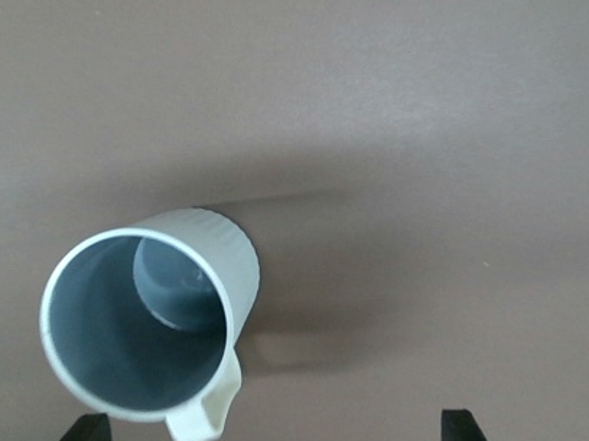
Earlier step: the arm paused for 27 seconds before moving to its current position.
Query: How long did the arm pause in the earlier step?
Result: The arm paused for 27 seconds.
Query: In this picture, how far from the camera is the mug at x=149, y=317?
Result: 0.332 m
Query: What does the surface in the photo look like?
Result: It is a plain, smooth, greyish-brown surface.
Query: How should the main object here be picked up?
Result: Gently, by the rim or handle
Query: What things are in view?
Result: A white mug, two dark gripper tips
